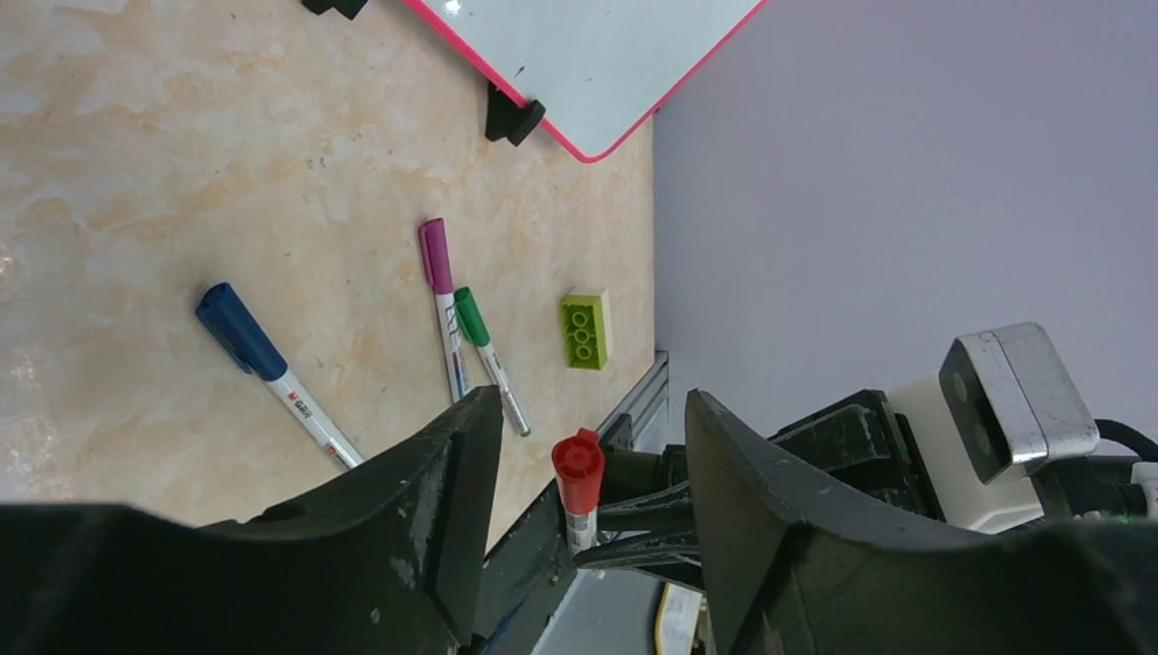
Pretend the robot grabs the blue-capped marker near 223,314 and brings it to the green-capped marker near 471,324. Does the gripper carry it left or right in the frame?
right
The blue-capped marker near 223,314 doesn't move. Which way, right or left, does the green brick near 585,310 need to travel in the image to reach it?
left
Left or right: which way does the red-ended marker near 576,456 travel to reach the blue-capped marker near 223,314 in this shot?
left
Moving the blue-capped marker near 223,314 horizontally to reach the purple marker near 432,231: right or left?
right
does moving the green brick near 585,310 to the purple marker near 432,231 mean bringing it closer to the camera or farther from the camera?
closer
